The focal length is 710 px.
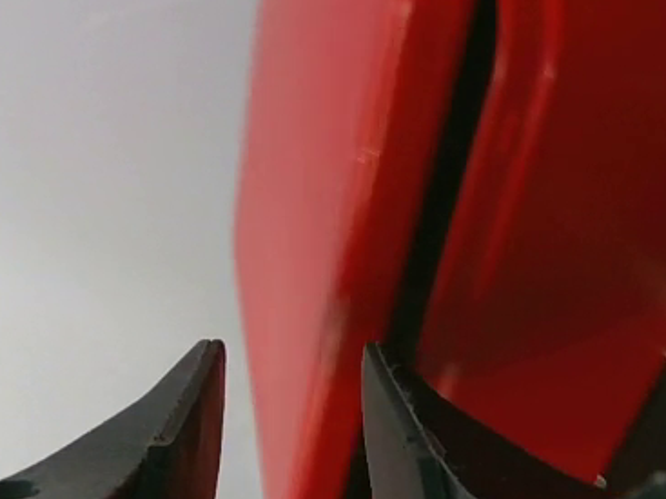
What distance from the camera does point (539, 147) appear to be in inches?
4.72

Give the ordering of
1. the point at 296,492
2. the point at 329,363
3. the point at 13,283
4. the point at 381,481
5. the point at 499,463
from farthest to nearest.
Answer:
the point at 13,283
the point at 296,492
the point at 329,363
the point at 381,481
the point at 499,463

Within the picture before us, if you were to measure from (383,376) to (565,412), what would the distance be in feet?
0.213

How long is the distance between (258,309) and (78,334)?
10.66 inches

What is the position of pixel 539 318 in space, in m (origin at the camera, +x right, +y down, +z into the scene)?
(0.041, 0.014, 0.145)

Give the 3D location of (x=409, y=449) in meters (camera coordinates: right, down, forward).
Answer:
(0.010, 0.025, 0.091)

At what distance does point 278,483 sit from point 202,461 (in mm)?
85

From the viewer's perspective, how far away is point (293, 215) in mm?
194

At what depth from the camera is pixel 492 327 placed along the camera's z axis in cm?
14.3

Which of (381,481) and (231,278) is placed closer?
(381,481)

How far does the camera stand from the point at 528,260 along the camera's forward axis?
0.440ft

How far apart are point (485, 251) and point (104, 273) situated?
371 millimetres

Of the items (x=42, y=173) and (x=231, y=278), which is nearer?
(x=42, y=173)

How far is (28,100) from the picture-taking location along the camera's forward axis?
0.393 meters

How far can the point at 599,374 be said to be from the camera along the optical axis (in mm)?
160

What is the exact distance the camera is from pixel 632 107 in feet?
0.395

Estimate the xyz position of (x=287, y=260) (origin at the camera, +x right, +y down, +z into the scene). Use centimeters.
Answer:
(-1.3, 0.3, 19.8)

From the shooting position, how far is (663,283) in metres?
0.147

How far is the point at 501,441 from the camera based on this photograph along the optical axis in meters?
0.093

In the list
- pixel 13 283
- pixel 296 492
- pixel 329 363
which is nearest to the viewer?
pixel 329 363

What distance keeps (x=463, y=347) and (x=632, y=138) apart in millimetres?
50

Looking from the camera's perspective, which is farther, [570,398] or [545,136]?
[570,398]

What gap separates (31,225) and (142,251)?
6.9 cm
